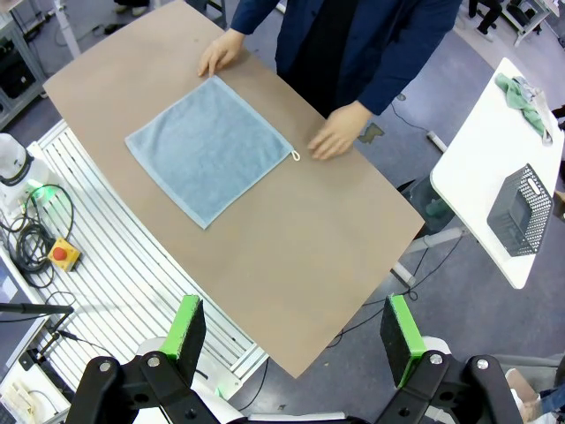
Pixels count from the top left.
How far would I have to move to get from pixel (67, 74) to pixel (454, 62) in a straight line in centimeters? Number only.
309.2

camera to pixel (30, 323) distance pls
Report lengths in centimeters. Number only.
68.4

Which one is more distant from the lens: pixel (281, 87) or pixel (244, 235)?
pixel (281, 87)

Give me the range from the camera to pixel (67, 74). Report lengths in centimeters. Number only.
80.5

Depth of pixel (161, 178) from the viewer in centimeters? Number only.
79.5

What depth does the camera see pixel (454, 62) at in centimeters? Number only.
252.3

